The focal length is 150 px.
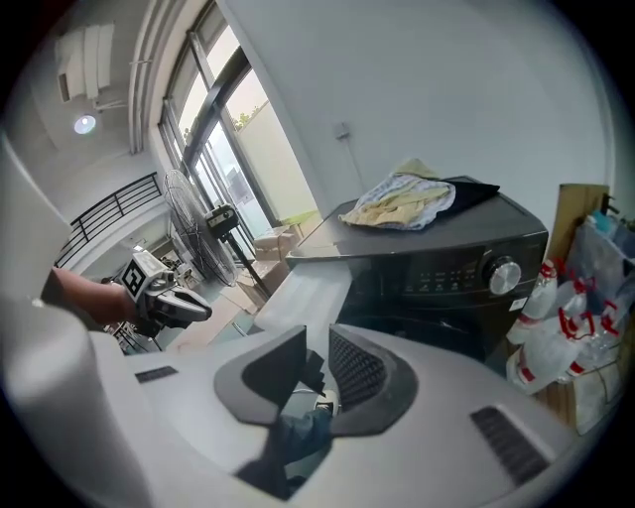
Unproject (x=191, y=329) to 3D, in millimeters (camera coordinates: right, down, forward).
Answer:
(-1995, 1228, 1791)

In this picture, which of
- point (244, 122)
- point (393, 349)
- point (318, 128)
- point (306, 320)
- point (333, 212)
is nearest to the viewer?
point (393, 349)

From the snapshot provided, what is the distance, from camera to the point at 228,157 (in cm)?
166.2

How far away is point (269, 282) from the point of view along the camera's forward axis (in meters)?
1.323

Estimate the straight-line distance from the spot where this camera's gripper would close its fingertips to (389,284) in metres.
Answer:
0.219

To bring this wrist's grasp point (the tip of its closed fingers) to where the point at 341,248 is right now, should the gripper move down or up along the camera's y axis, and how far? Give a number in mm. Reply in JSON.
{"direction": "up", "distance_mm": 62}

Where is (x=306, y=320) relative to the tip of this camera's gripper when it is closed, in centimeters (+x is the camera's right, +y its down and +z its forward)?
(-1.5, 7.6, 16.0)

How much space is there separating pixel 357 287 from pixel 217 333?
2056mm

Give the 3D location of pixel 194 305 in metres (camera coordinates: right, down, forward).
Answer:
(-0.250, 0.107, 0.244)

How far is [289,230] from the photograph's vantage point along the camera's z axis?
1.503m

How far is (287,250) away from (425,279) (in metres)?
1.330

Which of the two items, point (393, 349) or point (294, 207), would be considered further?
point (294, 207)

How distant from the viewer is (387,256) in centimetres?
24.5

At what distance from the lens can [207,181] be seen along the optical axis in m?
2.172

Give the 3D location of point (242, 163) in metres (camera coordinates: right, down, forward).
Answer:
(-0.929, -1.102, 1.570)

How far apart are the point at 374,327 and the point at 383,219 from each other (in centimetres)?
25.5

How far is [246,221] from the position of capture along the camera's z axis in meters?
2.322

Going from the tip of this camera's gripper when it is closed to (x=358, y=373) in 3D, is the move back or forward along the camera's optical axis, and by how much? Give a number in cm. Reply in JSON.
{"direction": "back", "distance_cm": 3.1}

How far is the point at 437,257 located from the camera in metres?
0.200

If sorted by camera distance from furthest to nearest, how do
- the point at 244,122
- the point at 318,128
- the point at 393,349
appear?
the point at 244,122 > the point at 318,128 > the point at 393,349

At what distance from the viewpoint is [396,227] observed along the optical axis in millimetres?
292

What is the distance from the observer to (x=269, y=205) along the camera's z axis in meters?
1.863

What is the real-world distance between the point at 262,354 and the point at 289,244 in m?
1.450

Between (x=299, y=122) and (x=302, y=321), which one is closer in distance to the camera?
(x=302, y=321)

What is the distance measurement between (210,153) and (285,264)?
2.167 metres

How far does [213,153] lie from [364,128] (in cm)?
230.8

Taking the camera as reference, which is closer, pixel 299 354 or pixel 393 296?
pixel 299 354
